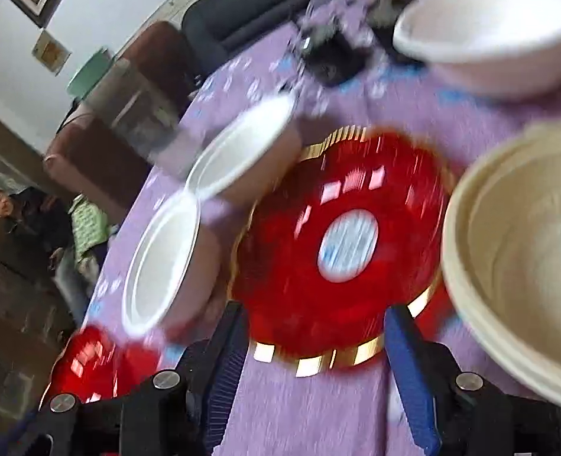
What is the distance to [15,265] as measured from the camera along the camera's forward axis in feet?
8.243

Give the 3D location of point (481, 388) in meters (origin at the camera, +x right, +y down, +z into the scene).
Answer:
(0.046, 0.038, 0.069)

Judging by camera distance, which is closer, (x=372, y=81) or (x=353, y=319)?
(x=353, y=319)

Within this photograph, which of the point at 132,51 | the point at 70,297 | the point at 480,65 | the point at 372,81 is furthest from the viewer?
the point at 70,297

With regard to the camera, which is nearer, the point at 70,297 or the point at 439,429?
the point at 439,429

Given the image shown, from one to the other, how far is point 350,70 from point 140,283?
0.301 m

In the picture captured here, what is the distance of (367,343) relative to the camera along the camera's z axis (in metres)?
0.177

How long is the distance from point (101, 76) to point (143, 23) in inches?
69.01

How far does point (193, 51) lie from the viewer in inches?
60.29

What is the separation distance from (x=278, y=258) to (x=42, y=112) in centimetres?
317.4

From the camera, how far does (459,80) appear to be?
0.661 ft

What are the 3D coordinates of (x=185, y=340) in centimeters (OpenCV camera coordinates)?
(-8.3, 9.6, 29.5)

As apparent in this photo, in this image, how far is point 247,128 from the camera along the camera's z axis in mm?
364

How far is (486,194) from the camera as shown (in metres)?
0.135

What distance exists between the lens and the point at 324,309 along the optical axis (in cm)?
22.1

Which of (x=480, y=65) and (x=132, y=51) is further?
(x=132, y=51)

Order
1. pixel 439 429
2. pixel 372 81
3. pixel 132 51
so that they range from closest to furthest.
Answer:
pixel 439 429
pixel 372 81
pixel 132 51

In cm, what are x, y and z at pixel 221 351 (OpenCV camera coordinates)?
(-1.6, 3.3, 9.3)

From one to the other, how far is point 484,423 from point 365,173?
20.0 centimetres

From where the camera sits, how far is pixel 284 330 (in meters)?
0.218

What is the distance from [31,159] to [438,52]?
3.584 m

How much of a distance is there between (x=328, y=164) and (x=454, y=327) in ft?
0.482

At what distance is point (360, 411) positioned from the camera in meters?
0.169
